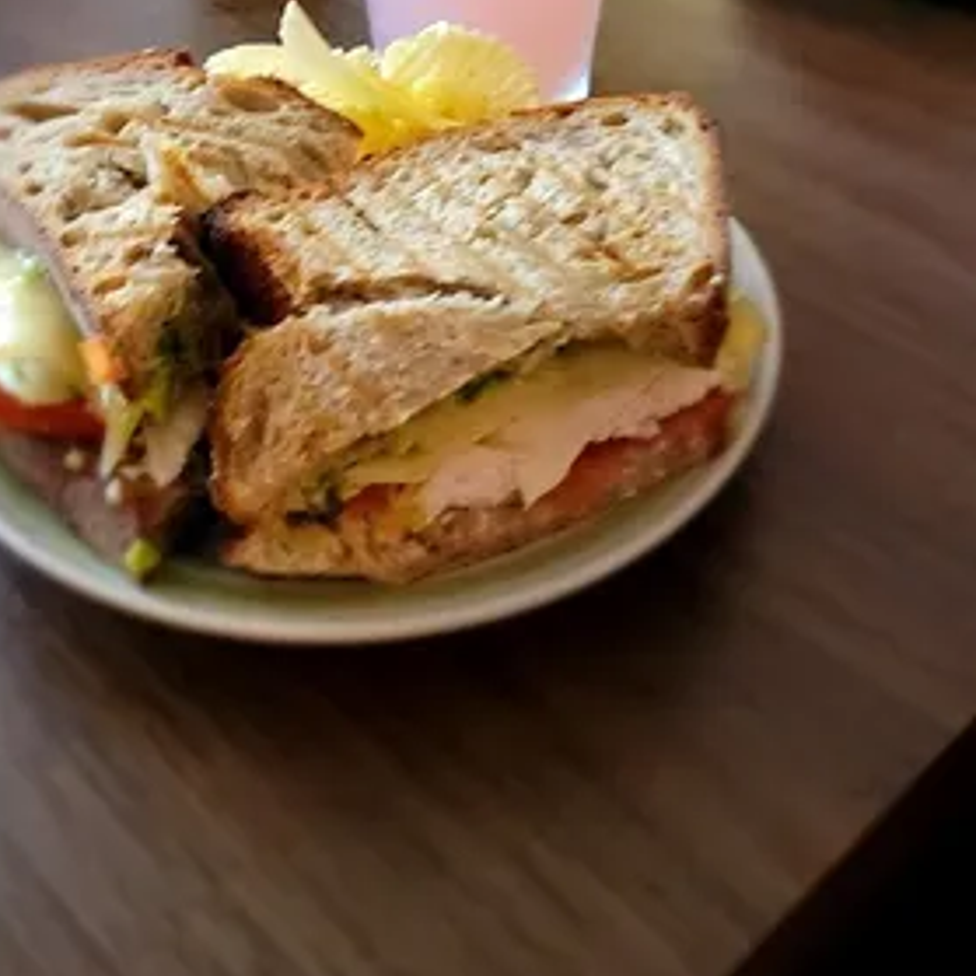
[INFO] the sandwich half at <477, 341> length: 0.118 m
